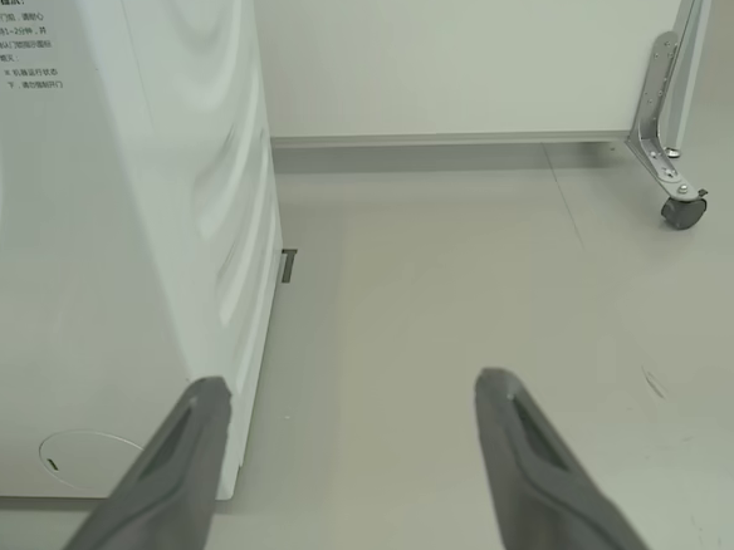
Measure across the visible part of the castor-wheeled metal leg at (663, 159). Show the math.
Physical span ≈ 25.6 cm
Endpoints: (648, 68), (675, 227)
Span in pixels = √((675 - 648)² + (227 - 68)²) = 161 px
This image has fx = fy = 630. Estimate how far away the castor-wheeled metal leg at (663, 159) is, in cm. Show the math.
Depth = focal length · physical span / span in pixels = 630 · 25.6 / 161 = 100.2 cm
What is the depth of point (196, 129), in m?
0.478
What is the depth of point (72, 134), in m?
0.337
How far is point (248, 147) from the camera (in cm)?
65.4
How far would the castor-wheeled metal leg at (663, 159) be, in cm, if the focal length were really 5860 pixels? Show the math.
Depth = focal length · physical span / span in pixels = 5860 · 25.6 / 161 = 931.8 cm
